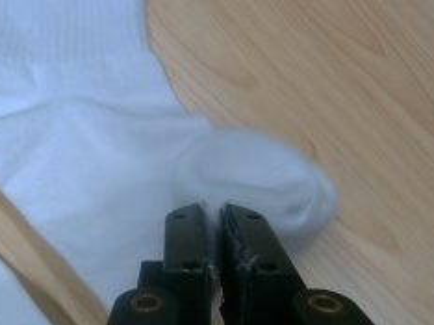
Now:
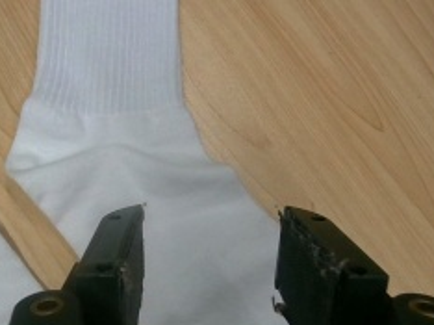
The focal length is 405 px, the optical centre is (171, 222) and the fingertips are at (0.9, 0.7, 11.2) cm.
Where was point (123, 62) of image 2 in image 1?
[76, 4]
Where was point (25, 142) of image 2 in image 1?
out of view
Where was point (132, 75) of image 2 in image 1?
[85, 17]
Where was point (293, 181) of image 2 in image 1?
[288, 119]
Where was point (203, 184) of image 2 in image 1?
[175, 135]
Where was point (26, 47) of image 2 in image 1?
out of view
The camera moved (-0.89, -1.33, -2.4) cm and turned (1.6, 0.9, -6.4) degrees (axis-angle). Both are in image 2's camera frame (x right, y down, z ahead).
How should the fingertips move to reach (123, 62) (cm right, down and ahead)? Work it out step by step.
Match in image 1: (76, 4)
Lens distortion: small
Without the rotation = (76, 4) rotated by (-1.6, -0.9, 6.4) degrees = (95, 8)
Shift in y = 8 - 62 = -54 px
Pixels from centre = 8 - 222 = -214 px
Depth = (focal length * move down - pixels from centre * move ahead) / shift = (405 * (-1.33) - (-214) * (-2.4)) / (-54) = (-538.65 - 513.6) / (-54) = -1052.25 / (-54) = 19.5 cm
Right of the camera = (x - centre x) * depth / focal length = (123 - 171) * 19.5 / 405 = -2.3 cm
Down from the camera = (y - centre y) * depth / focal length = (62 - 222) * 19.5 / 405 = -7.7 cm
Offset = (right, down, depth) - fingertips = (-2.3, -7.7, 19.5) - (0.9, 0.7, 11.2) = (-3.2, -8.4, 8.3) cm
Between the fingers? no
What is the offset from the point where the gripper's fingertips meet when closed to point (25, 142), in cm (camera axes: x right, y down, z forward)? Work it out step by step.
Match in image 1: out of view, so can't triangulate
Estimated depth: about 18.6 cm
Right of the camera = (x - centre x) * depth / focal length = (25 - 171) * 18.6 / 405 = -6.7 cm
Down from the camera = (y - centre y) * depth / focal length = (142 - 222) * 18.6 / 405 = -3.7 cm
Offset = (right, down, depth) - fingertips = (-6.7, -3.7, 18.6) - (0.9, 0.7, 11.2) = (-7.6, -4.4, 7.4) cm
Between the fingers? no
